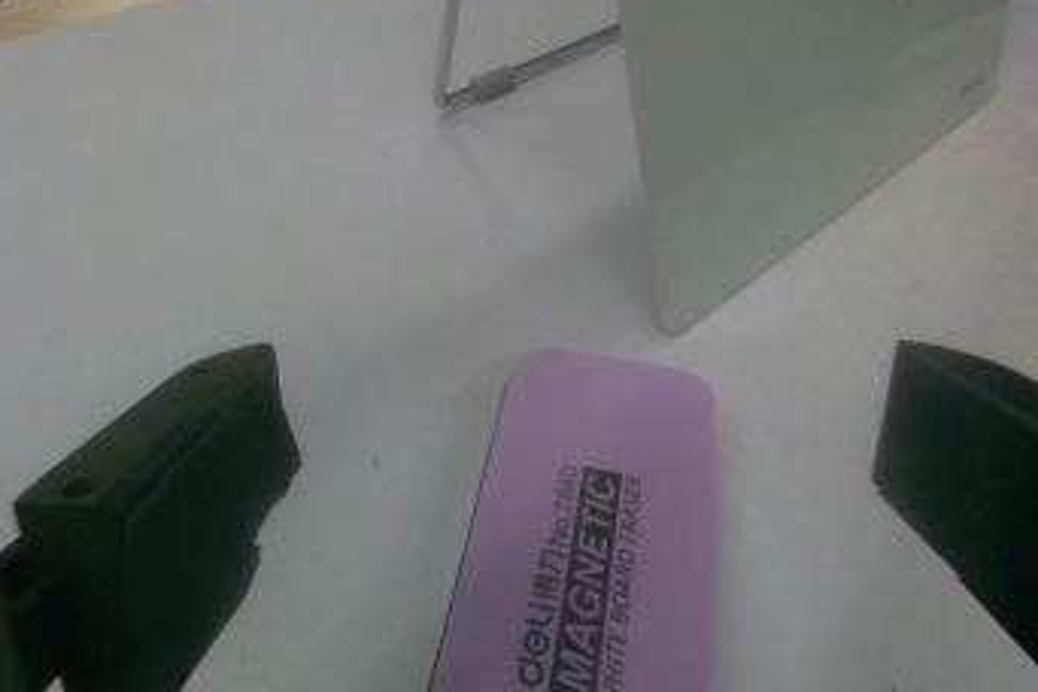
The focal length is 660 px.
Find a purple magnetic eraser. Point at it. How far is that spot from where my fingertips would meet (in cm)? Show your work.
Where the fingertips would meet: at (572, 371), depth ≈ 11.4 cm
Purple magnetic eraser: at (581, 611), depth ≈ 12.8 cm
Forward = object depth - fingertip depth = 12.8 - 11.4 = 1.4 cm
Right of the fingertips ≈ 0.3 cm
Down from the fingertips ≈ 4.8 cm
Total distance = √(forward² + right² + down²) = √(1.4² + 0.3² + 4.8²) = 5.0 cm
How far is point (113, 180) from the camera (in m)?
0.247
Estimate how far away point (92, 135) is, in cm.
26.3
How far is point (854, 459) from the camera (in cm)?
18.1
